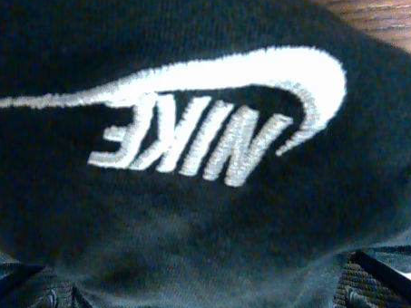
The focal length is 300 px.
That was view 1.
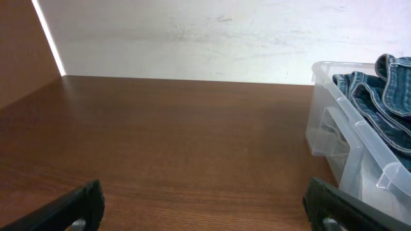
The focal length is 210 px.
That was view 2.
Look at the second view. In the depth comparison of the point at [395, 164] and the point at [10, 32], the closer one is the point at [395, 164].
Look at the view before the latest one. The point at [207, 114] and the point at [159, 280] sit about 2 in from each other.
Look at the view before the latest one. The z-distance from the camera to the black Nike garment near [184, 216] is 3 in.
